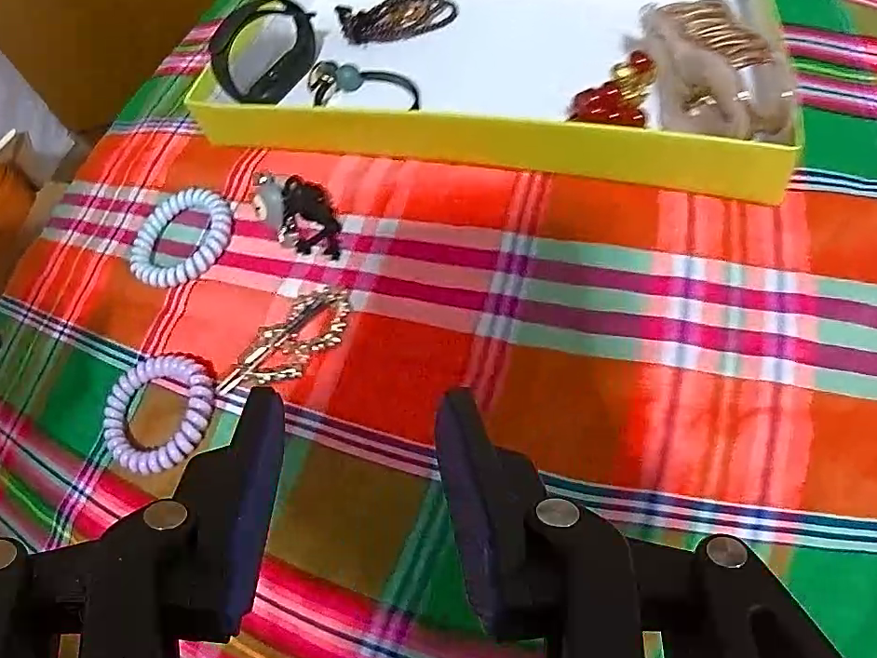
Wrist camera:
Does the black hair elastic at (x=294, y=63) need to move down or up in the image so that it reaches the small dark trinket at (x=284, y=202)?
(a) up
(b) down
(b) down
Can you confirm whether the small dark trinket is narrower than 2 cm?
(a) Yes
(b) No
(b) No
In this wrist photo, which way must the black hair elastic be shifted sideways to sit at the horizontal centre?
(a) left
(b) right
(b) right
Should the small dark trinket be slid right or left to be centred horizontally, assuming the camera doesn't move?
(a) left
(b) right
(b) right
